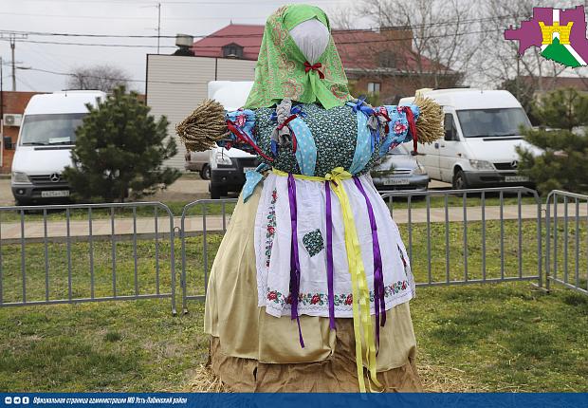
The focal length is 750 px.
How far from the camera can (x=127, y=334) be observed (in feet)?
19.1

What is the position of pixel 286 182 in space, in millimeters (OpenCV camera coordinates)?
(-34, -101, 3572)

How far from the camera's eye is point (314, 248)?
351 cm

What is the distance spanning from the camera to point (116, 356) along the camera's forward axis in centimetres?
522

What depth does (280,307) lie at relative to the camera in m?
3.45

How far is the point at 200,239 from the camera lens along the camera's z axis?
29.9 feet

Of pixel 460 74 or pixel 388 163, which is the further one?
pixel 460 74

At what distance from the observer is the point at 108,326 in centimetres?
611

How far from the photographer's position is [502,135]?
15055 millimetres

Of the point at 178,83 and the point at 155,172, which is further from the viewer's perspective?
the point at 178,83

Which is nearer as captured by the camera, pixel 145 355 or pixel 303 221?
pixel 303 221

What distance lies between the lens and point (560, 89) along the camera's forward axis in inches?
521

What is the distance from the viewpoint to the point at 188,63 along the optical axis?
2700cm

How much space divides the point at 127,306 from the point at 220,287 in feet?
10.8

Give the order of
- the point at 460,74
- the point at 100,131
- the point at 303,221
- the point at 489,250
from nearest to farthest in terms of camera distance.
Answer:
the point at 303,221
the point at 489,250
the point at 100,131
the point at 460,74

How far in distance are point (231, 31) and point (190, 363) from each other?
4679 centimetres

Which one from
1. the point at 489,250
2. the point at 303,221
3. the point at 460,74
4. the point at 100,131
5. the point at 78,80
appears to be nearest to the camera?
the point at 303,221

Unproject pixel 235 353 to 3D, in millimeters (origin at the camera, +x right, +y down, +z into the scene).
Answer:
(-284, 727, 3662)

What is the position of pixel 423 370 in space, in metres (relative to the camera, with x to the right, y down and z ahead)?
(0.78, 1.01, 4.55)

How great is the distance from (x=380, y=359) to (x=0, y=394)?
7.67 ft

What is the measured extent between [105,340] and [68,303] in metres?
1.02

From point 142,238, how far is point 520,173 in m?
7.26

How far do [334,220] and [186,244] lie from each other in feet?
18.3
